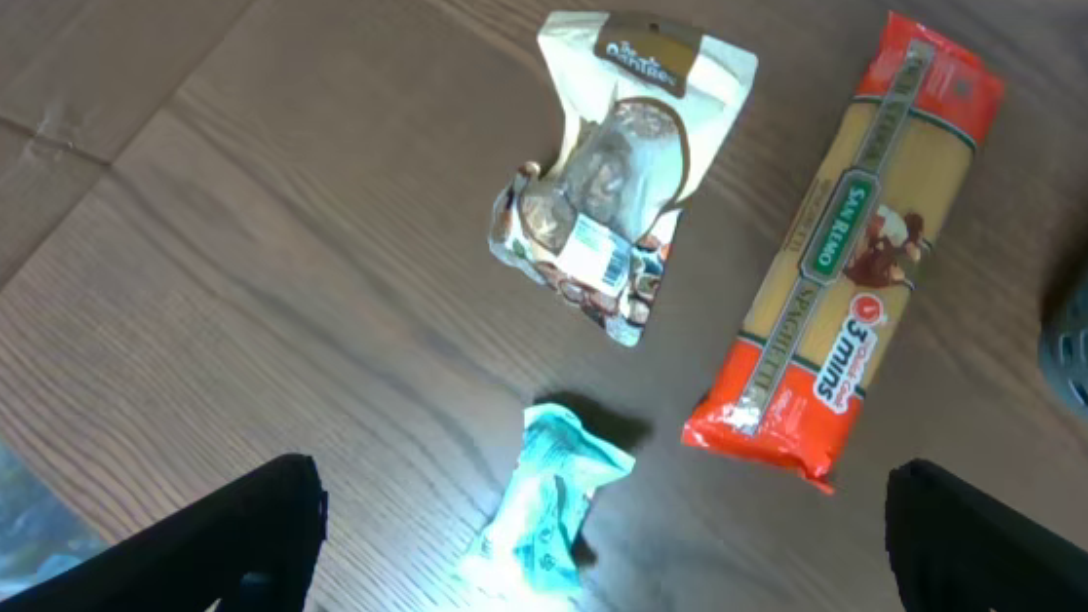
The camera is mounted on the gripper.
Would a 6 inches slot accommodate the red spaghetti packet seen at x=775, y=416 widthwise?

yes

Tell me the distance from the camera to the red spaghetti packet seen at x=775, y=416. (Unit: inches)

15.2

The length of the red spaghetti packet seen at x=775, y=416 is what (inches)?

11.9

